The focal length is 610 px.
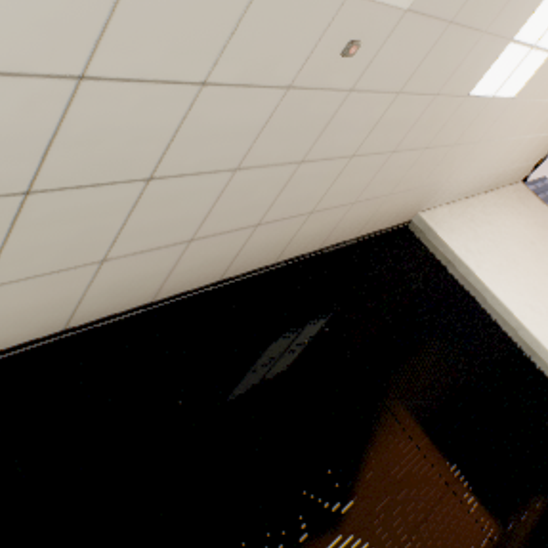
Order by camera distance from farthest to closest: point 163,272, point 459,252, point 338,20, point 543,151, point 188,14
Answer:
1. point 543,151
2. point 459,252
3. point 163,272
4. point 338,20
5. point 188,14

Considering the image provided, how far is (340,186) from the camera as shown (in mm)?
3920

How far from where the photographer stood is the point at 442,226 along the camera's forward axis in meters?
5.72

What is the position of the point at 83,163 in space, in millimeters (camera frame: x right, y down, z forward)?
(-665, -413, 2246)

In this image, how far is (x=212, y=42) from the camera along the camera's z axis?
211cm

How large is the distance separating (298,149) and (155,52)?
1286 mm

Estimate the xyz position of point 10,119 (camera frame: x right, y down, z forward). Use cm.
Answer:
(-77, -48, 189)

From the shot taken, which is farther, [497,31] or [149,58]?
[497,31]

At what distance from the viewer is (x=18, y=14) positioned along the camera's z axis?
1597 mm

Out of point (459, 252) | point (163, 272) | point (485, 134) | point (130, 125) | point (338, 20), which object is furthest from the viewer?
point (459, 252)

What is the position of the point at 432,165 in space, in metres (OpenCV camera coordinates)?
(1.30, -0.90, 4.80)

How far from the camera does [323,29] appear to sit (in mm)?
2420

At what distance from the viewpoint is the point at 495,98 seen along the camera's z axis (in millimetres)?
4501

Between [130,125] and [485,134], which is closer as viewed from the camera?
[130,125]

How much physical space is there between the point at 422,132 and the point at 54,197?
264 centimetres

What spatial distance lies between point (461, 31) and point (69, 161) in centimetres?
226

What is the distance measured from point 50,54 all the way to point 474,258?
461cm

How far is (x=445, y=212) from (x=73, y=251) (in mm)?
4187

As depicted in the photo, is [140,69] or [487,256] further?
[487,256]

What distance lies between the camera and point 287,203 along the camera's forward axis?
3613 mm

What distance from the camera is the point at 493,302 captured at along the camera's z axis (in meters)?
5.37

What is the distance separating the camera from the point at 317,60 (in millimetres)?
2583

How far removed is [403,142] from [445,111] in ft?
1.32
